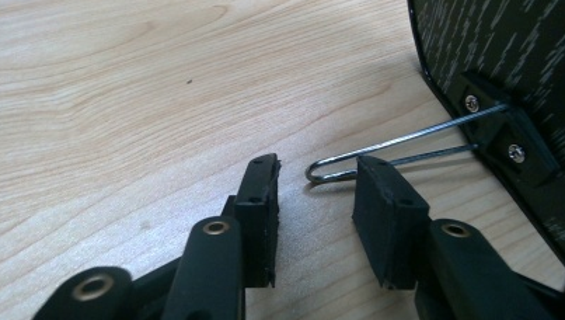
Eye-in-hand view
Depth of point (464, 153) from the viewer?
About 12.5 centimetres.
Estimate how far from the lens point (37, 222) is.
About 10.7 centimetres.
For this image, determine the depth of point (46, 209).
About 10.9 centimetres.
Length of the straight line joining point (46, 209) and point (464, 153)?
About 16.2 centimetres.
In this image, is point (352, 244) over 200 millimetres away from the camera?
No.
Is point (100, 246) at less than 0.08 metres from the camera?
No.
